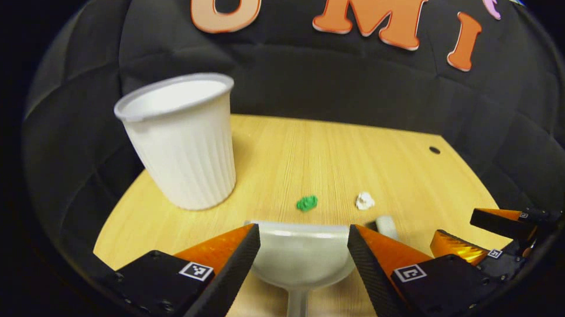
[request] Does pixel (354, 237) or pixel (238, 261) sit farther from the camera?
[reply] pixel (354, 237)
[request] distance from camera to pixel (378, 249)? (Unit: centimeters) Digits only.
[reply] 8.8
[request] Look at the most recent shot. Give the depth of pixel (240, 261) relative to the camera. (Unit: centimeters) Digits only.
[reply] 9.3
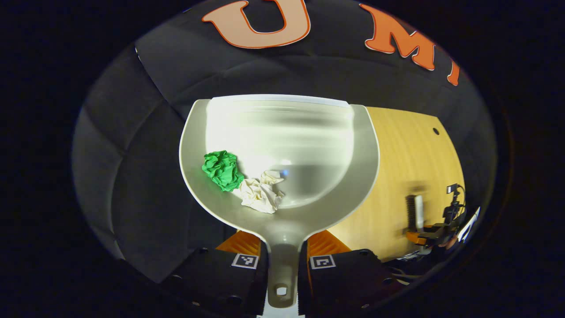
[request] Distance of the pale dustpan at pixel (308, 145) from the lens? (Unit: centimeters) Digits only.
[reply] 14.5
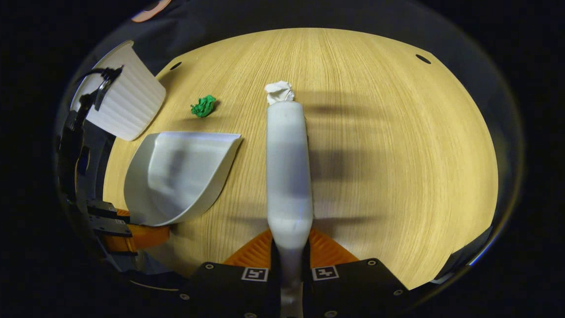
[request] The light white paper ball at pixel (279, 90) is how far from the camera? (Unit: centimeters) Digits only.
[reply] 19.0
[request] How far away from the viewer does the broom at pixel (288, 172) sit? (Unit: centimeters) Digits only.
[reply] 11.2
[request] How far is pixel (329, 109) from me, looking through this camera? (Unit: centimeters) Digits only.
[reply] 20.1
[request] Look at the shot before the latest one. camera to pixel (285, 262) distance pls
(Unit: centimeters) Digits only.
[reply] 8.3
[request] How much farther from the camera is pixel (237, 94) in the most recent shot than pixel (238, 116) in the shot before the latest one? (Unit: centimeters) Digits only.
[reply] 10.0
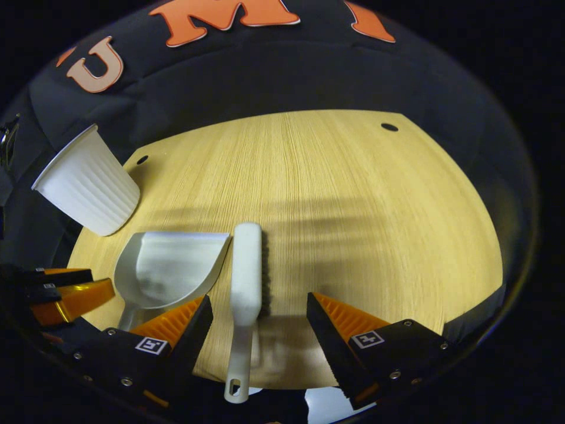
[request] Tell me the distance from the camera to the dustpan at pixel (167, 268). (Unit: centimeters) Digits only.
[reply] 20.3
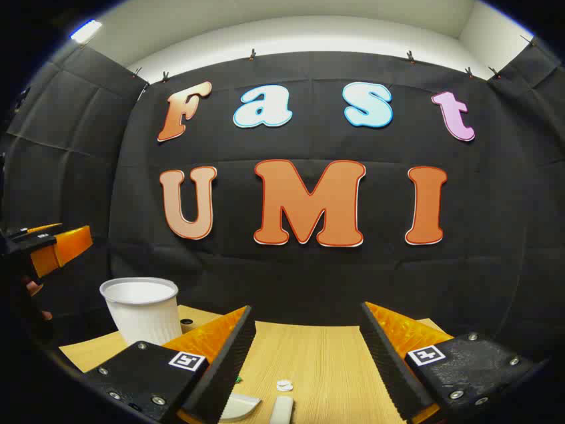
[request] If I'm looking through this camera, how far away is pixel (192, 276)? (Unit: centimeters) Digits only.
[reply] 73.0
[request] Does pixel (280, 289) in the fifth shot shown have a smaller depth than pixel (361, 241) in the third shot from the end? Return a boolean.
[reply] False
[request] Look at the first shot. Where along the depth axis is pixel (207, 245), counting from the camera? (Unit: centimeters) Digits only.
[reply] 9.9
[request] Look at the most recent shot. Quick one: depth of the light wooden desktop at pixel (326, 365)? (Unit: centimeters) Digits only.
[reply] 41.4
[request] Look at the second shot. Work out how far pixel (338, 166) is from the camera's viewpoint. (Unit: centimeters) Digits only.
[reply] 14.6
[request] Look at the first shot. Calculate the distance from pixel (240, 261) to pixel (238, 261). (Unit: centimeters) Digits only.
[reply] 0.3
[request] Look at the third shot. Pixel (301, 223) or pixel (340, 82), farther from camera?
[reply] pixel (340, 82)
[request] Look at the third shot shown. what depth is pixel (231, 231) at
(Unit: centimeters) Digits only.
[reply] 16.2
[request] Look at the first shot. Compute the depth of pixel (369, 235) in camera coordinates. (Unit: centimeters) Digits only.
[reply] 10.9
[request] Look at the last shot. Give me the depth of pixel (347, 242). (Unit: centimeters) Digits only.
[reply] 61.1
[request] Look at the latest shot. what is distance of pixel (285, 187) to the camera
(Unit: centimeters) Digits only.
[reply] 66.5
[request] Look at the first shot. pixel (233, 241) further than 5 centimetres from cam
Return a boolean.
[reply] True
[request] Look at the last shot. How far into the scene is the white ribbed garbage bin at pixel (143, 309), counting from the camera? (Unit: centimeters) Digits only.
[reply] 35.2
